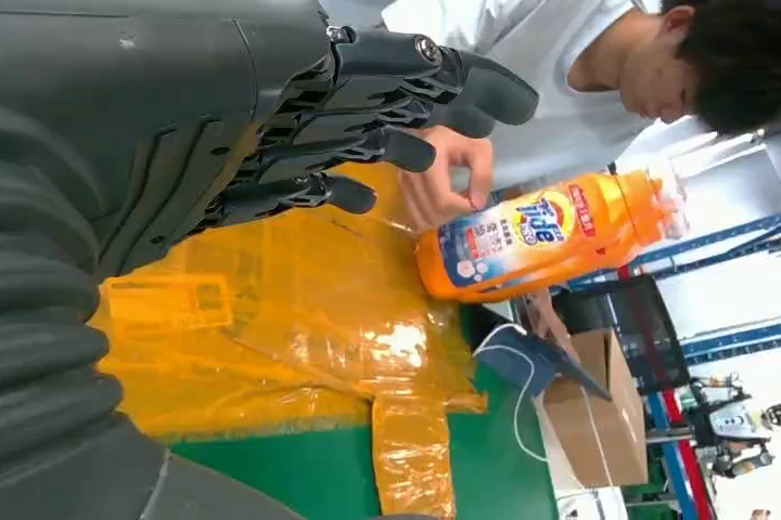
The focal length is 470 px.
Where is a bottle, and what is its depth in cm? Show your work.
Location: (574, 228)
Opposite edges: (420, 271), (683, 198)
Span in the image = sqrt((683 - 420)^2 + (271 - 198)^2) = 273 px
True span ≈ 26.2 cm
Distance from the camera = focal length * true span / span in the image = 470 * 26.2 / 273 = 45.1 cm
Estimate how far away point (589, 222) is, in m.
0.448
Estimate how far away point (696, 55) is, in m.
0.546
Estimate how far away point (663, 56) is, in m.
0.573
